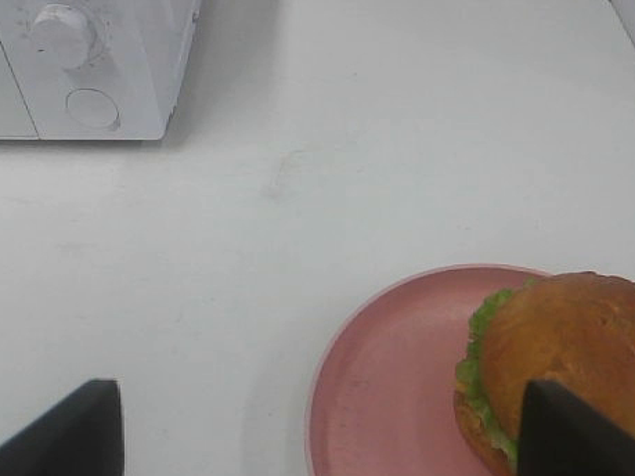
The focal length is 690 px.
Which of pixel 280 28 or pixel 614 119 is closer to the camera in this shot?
pixel 614 119

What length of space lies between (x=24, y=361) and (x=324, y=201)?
0.728ft

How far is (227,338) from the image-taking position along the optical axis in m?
0.421

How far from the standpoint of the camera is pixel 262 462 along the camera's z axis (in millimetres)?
367

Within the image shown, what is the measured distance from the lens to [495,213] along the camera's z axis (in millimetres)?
490

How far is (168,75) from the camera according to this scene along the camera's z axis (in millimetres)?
527

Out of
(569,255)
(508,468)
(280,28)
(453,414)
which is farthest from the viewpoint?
(280,28)

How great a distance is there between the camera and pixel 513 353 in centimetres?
30.6

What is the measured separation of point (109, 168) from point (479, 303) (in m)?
0.291

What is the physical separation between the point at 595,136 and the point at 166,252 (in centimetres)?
34.1

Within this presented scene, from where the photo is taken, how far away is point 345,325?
38.9 cm

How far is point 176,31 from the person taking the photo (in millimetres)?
552

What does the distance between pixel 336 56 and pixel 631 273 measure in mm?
313

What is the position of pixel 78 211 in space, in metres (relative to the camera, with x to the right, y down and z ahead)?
(-0.170, -0.019, 0.494)

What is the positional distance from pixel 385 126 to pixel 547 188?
0.135 meters

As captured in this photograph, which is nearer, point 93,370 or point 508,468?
point 508,468

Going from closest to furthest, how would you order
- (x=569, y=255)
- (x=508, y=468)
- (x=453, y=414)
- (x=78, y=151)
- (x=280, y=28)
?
(x=508, y=468), (x=453, y=414), (x=569, y=255), (x=78, y=151), (x=280, y=28)

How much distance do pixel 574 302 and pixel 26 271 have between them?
1.116 ft

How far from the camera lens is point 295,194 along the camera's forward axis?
0.503 metres

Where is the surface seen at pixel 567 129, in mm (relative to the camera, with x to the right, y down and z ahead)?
(199, -86, 550)

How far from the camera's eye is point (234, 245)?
0.471 meters

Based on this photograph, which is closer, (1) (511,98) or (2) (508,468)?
(2) (508,468)

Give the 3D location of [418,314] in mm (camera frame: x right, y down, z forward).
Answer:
(61, 46, 414)
